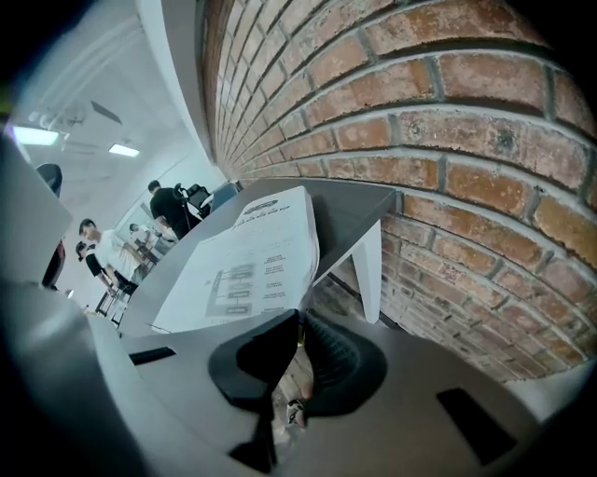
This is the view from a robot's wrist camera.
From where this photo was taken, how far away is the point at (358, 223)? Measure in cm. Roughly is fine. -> ~18 cm
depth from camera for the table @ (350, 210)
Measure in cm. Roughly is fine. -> ~21 cm
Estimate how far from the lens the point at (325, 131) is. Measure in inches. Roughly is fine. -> ~9 in
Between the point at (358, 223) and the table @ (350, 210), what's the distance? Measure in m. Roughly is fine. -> ~0.04 m
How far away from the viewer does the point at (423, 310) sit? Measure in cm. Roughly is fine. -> ~31 cm
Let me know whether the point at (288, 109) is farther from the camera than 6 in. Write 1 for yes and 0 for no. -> 1
